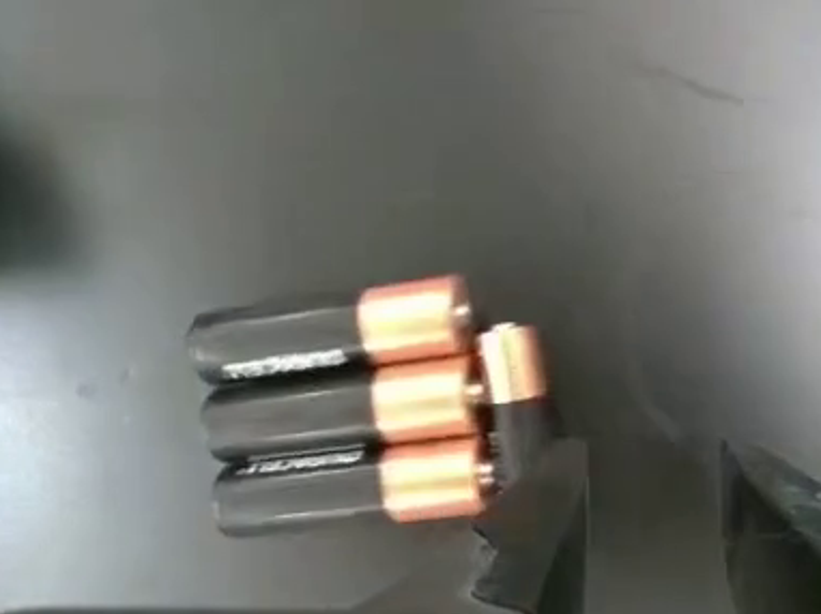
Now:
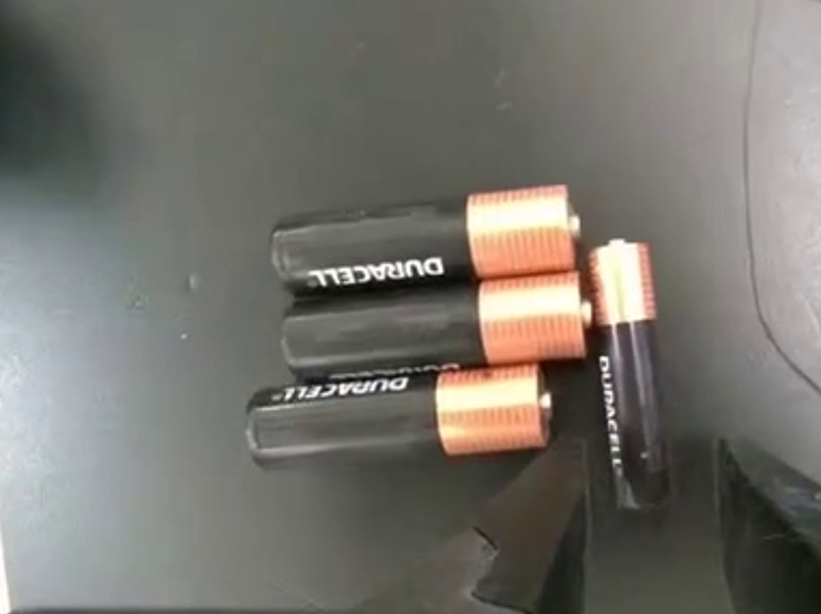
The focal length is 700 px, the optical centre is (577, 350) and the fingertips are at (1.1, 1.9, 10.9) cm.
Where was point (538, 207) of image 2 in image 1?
[422, 299]
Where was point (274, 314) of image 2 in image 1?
[196, 404]
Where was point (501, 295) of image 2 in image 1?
[394, 380]
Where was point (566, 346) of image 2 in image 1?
[460, 425]
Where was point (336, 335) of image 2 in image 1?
[251, 422]
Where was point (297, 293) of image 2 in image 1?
[215, 384]
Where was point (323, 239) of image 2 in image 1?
[233, 335]
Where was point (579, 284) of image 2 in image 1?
[467, 367]
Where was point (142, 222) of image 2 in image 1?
[87, 317]
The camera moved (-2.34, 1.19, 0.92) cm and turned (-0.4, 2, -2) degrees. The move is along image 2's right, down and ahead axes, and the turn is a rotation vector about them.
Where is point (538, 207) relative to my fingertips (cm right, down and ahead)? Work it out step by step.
Same point in image 1: (422, 299)
Lens distortion: small
With the camera's turn undone = (422, 299) rotated by (0.4, -2, 2) degrees = (398, 288)
Disparity in x = 398 - 538 = -140 px
Pixels from centre = 398 - 577 = -179 px
Depth = (focal length × move right - pixels from centre × move ahead) / disparity = (700 × (-2.34) - (-179) × 0.92) / (-140) = (-1638 - (-164.68)) / (-140) = -1473.32 / (-140) = 10.5 cm
Right of the camera = (x - centre x) × depth / focal length = (538 - 577) × 10.5 / 700 = -0.6 cm
Down from the camera = (y - centre y) × depth / focal length = (207 - 350) × 10.5 / 700 = -2.1 cm
Offset = (right, down, depth) - fingertips = (-0.6, -2.1, 10.5) - (1.1, 1.9, 10.9) = (-1.7, -4.0, -0.4) cm
Between the fingers? no
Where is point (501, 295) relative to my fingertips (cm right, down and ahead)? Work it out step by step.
Same point in image 1: (394, 380)
Lens distortion: small
With the camera's turn undone = (394, 380) rotated by (0.4, -2, 2) degrees = (367, 368)
Disparity in x = 367 - 501 = -134 px
Pixels from centre = 367 - 577 = -210 px
Depth = (focal length × move right - pixels from centre × move ahead) / disparity = (700 × (-2.34) - (-210) × 0.92) / (-134) = (-1638 - (-193.2)) / (-134) = -1444.8 / (-134) = 10.8 cm
Right of the camera = (x - centre x) × depth / focal length = (501 - 577) × 10.8 / 700 = -1.2 cm
Down from the camera = (y - centre y) × depth / focal length = (295 - 350) × 10.8 / 700 = -0.8 cm
Offset = (right, down, depth) - fingertips = (-1.2, -0.8, 10.8) - (1.1, 1.9, 10.9) = (-2.3, -2.7, -0.1) cm
Between the fingers? no
